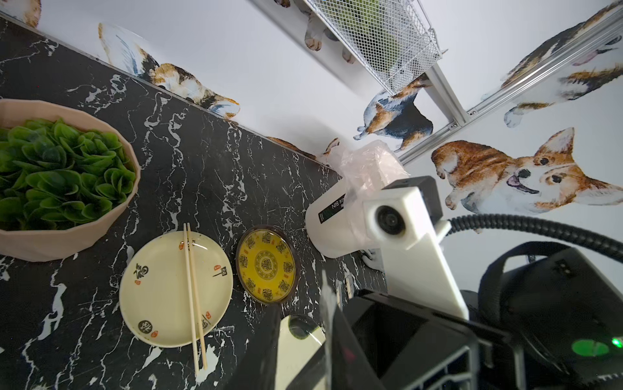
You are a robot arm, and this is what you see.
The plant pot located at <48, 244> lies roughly 26 cm from the fingertips.
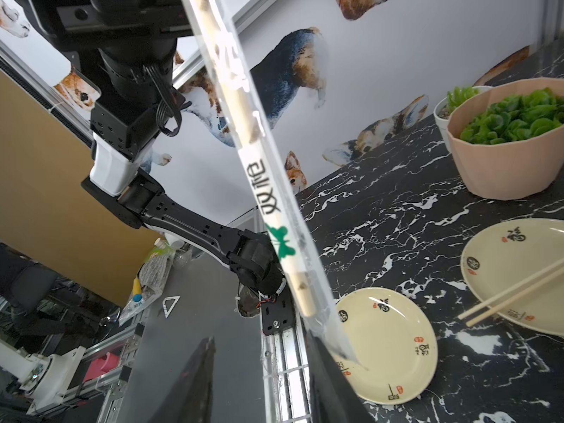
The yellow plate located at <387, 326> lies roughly 34 cm from the fingertips.
